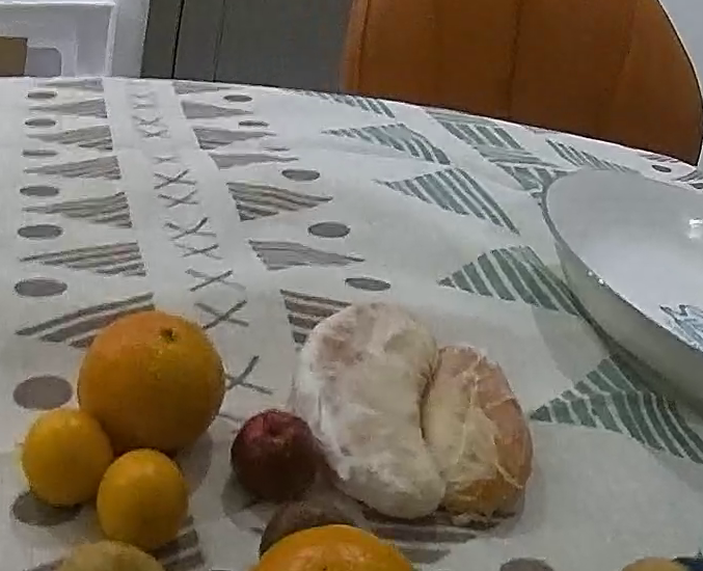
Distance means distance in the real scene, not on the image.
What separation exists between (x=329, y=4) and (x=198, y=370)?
62.82 inches

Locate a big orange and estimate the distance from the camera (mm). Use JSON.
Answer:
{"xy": [151, 380], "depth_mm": 196}

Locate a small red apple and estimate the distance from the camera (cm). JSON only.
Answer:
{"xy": [274, 454], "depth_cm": 19.9}

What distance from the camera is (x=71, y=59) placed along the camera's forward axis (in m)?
1.547

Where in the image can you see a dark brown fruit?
[307, 516]

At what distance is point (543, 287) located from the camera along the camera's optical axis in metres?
0.337

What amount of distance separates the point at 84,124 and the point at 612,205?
286 mm

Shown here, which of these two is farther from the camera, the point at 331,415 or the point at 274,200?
the point at 274,200

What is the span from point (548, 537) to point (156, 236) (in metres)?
0.191

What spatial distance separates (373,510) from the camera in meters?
0.205

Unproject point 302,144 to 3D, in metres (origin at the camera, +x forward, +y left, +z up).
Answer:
(0.429, 0.027, 0.079)

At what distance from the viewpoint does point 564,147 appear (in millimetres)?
553

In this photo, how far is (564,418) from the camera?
26.1 centimetres

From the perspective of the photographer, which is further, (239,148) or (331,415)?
(239,148)

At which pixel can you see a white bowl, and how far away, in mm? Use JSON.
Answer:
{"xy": [617, 232], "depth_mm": 383}

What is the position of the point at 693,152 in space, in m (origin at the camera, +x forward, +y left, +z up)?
(0.859, -0.407, 0.171)

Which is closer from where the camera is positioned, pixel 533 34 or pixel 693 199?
pixel 693 199

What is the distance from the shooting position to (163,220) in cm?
32.0

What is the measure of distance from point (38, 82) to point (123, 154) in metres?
0.138

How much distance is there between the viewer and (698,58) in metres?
1.258

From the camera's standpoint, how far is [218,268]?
0.289 meters

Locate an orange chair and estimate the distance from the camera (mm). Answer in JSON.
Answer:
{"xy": [517, 25], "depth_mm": 828}
